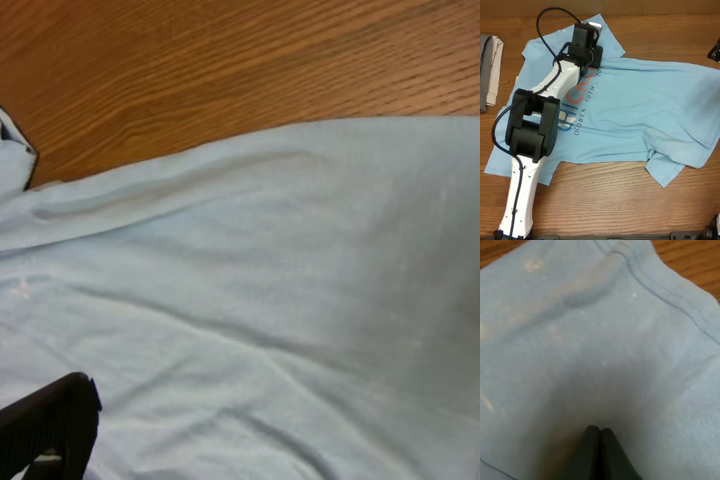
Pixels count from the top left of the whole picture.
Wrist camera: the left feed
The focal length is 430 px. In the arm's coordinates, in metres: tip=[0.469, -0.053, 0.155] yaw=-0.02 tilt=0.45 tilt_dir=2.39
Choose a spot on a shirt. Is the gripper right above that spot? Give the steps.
Shirt: pixel (316, 267)
Going straight down, the gripper lands at: (396, 266)
Offset right in the picture ≈ -0.048 m
Offset up in the picture ≈ -0.005 m
Picture right, in the arm's axes = (cos(yaw), sin(yaw)) = (cos(-0.02), sin(-0.02)) = (1.000, -0.020)
Picture up, in the arm's axes = (-sin(yaw), cos(yaw)) = (0.020, 1.000)
Move = offset right × picture right + offset up × picture up = -0.048 × (1.000, -0.020) + (-0.005) × (0.020, 1.000) = (-0.048, -0.004) m
Goal = tip + move = (0.469, -0.053) + (-0.048, -0.004) = (0.421, -0.057) m
Distance to move = √((-0.048)² + (-0.004)²) = 0.048 m
Lined up (within 0.02 m)? 0.048 ≥ 0.02, so no
